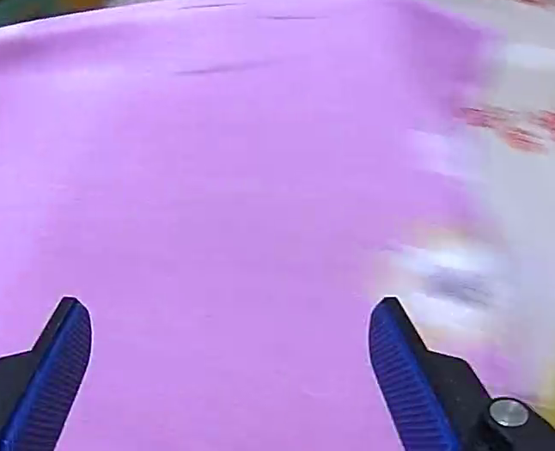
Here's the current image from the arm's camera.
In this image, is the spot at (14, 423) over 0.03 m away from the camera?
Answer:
yes
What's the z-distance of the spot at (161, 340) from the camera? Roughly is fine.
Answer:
I'd estimate 0.20 m.
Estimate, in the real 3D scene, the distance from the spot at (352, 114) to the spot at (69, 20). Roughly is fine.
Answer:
Straight line: 0.23 m.
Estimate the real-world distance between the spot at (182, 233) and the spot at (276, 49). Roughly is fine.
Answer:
Estimated: 0.14 m.
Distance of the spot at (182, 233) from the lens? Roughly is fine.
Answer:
Estimated at 0.24 m.
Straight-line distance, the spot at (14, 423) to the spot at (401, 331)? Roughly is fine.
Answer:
The distance is about 0.08 m.
